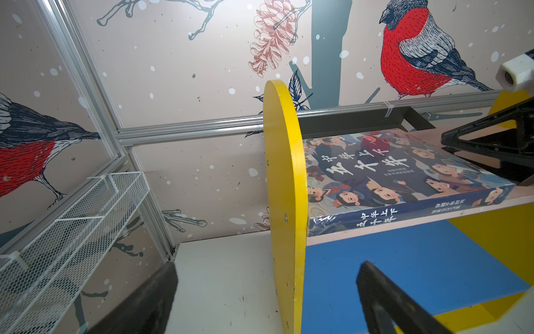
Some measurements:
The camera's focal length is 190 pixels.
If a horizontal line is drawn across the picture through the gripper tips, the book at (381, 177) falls above it.
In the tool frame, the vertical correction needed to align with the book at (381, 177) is 1.1 in down.
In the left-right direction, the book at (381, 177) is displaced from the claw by 5.5 in right.
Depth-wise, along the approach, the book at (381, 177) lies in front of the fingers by 5.1 in.
